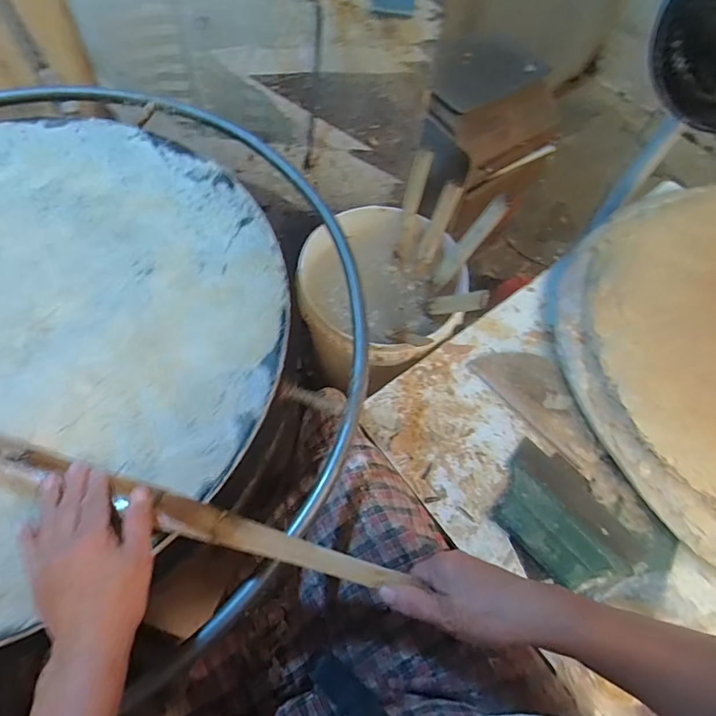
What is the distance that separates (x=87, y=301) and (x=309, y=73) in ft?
1.818

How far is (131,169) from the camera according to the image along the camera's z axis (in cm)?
61.2

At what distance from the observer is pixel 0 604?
395 mm

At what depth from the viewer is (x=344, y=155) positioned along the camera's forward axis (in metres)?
0.931

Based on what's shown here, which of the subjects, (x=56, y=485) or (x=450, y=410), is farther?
(x=450, y=410)

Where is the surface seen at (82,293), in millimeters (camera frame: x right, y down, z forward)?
(-313, -73, 527)

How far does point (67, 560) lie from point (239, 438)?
0.169 metres

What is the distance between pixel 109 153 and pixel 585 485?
79.0cm

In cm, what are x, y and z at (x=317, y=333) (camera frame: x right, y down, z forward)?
(-6.6, -4.1, 76.5)

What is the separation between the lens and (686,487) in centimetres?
60.6

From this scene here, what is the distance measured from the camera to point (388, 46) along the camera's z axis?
757mm

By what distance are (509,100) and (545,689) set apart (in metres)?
1.183

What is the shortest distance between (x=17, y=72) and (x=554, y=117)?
1175mm

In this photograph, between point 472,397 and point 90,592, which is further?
point 472,397

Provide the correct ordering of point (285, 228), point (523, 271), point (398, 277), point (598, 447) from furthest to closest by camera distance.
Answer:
point (523, 271) → point (285, 228) → point (398, 277) → point (598, 447)

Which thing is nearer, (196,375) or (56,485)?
(56,485)

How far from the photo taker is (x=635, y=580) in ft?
1.922

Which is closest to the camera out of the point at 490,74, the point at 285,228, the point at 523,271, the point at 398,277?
the point at 398,277

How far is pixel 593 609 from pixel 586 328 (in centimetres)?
47.1

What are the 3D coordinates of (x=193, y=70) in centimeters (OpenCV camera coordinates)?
(-29.0, -50.7, 81.8)

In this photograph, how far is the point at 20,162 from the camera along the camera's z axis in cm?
60.5

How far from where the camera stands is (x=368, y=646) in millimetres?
473

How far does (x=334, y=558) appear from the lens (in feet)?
1.356
